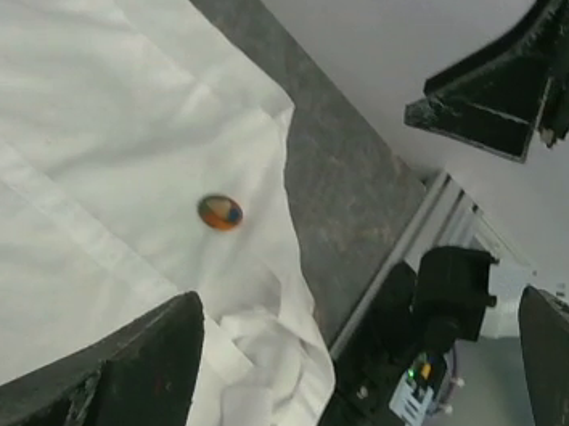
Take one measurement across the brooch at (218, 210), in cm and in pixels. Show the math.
Physical size ≈ 4.2 cm
Edge pixels: (204, 196), (235, 227)
Size in the image = √((235 - 204)² + (227 - 196)²) = 44 px
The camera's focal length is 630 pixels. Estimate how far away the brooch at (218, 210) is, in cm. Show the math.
Depth = focal length · physical size / size in the image = 630 · 4.2 / 44 = 60.1 cm
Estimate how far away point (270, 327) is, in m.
0.551
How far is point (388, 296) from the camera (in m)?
0.700
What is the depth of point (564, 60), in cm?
35.1
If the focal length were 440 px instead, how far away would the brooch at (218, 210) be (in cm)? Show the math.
Depth = focal length · physical size / size in the image = 440 · 4.2 / 44 = 42.0 cm
